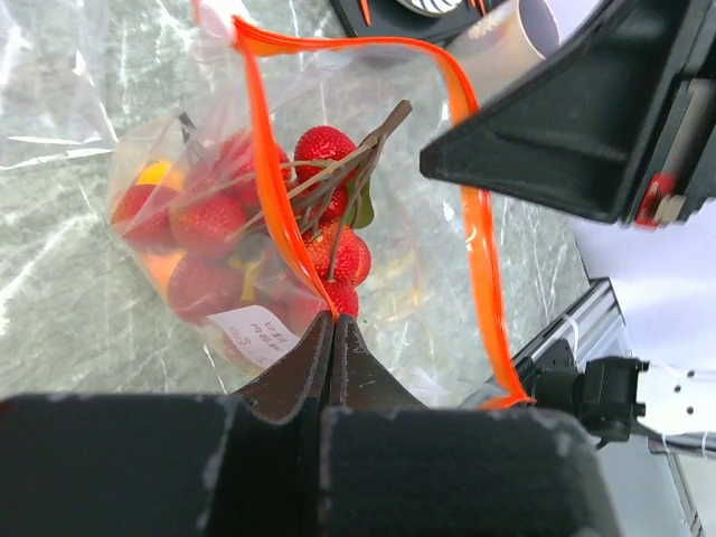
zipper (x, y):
(269, 168)
